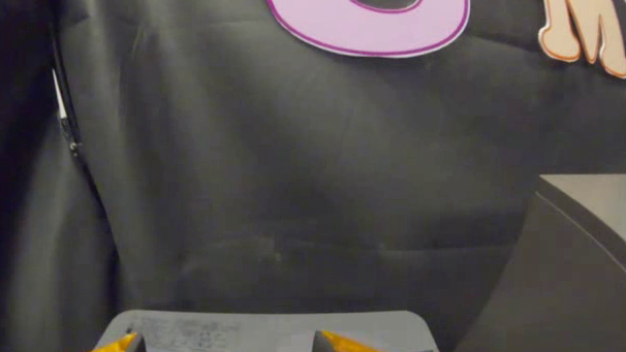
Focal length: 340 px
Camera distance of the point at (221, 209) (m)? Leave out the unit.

0.421

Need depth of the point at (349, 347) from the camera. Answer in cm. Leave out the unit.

12.5

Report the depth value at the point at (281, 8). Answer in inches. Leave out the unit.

13.4

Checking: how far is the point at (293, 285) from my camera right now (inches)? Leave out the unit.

18.7

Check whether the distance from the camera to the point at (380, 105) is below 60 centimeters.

yes

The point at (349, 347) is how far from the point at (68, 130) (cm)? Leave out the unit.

42.9

